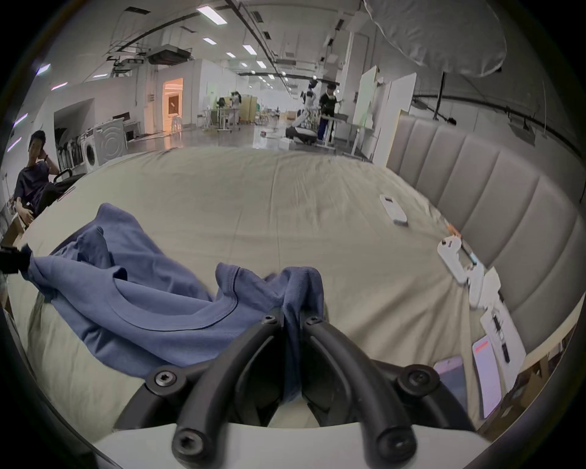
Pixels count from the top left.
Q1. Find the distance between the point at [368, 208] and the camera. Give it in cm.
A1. Approximately 43.4 cm.

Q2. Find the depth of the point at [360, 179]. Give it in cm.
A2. Approximately 61.6 cm.

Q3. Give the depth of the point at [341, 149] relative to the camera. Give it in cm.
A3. Approximately 377.5 cm.

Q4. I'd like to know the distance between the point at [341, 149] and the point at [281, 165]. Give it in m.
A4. Approximately 3.837 m.

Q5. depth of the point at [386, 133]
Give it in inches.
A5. Approximately 92.4 in.

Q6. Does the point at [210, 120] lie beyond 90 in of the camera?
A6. Yes.

